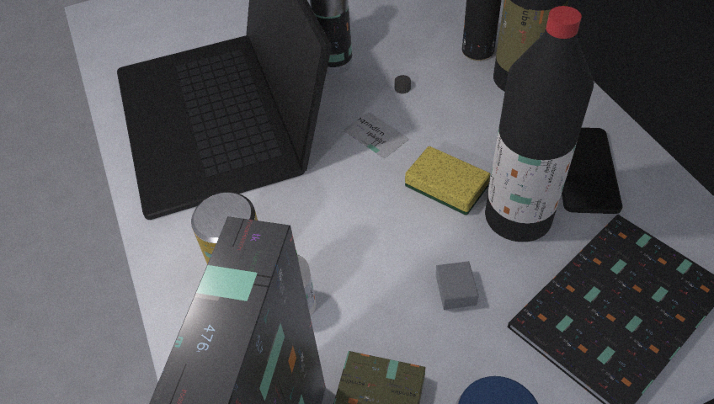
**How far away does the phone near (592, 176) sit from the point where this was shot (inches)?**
34.8 inches

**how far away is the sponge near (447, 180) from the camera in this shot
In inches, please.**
34.2 inches

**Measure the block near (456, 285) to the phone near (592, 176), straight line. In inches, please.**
10.6 inches

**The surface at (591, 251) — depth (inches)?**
31.7 inches

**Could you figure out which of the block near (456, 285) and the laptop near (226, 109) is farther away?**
the laptop

